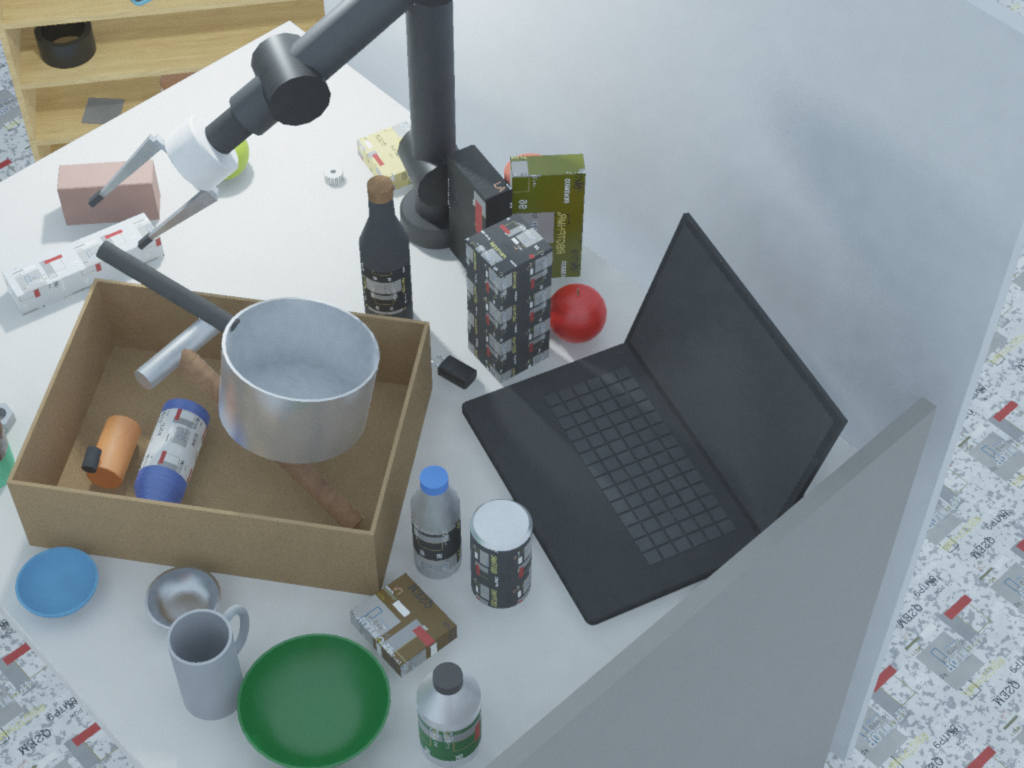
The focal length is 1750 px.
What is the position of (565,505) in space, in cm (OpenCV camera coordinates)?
(6.1, 13.8, 197.8)

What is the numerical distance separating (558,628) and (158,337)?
615 mm

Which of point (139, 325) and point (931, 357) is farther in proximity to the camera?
point (139, 325)

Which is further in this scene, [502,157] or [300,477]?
[502,157]

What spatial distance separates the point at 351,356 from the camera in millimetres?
1974

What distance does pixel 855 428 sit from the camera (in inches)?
84.73

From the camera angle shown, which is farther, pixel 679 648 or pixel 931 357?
pixel 931 357

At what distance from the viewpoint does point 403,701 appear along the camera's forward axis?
1.834 m

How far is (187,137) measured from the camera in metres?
1.987

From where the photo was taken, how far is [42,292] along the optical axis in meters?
2.159

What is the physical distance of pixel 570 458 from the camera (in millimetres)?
2020

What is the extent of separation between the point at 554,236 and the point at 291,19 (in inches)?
45.48

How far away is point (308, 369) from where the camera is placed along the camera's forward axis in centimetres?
200.2

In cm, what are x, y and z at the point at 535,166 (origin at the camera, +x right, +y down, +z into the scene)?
(2.8, -25.9, 208.1)

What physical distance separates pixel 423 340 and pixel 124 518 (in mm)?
387

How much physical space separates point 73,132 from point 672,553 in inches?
64.93

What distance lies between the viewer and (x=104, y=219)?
7.429 feet

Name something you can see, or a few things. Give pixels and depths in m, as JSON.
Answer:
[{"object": "bottle", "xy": [436, 525], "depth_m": 1.848}, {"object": "block", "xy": [116, 203], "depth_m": 2.244}]
